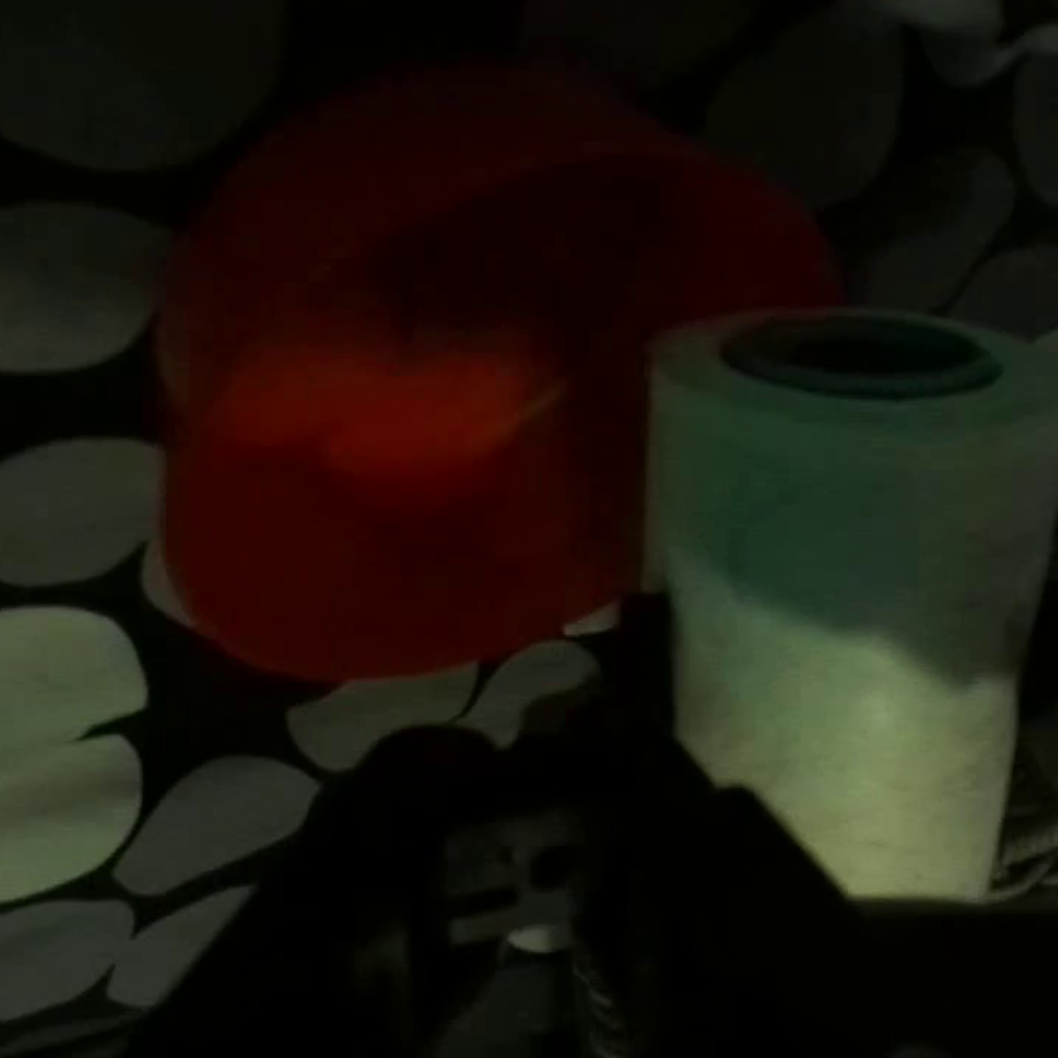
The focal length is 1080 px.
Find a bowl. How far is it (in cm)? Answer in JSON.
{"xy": [385, 500], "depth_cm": 22.2}
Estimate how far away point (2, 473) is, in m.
0.19
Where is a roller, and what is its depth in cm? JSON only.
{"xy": [842, 588], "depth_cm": 13.6}
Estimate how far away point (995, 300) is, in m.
0.27
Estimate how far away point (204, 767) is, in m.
0.28
